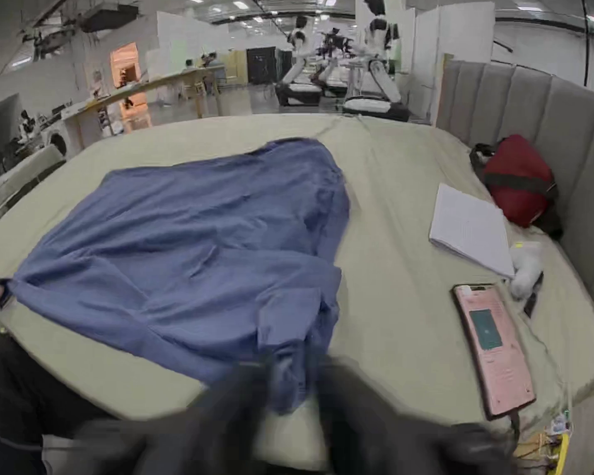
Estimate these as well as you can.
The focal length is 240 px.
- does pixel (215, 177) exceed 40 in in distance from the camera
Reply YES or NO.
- NO
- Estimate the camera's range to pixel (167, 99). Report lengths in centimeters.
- 548.7 cm, roughly.
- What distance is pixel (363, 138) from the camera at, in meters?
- It's 0.671 m away.
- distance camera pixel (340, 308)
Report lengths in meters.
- Roughly 0.239 m from the viewpoint.
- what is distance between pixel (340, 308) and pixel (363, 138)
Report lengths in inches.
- ~23.5 in
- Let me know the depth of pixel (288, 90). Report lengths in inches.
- Looks like 126.0 in.
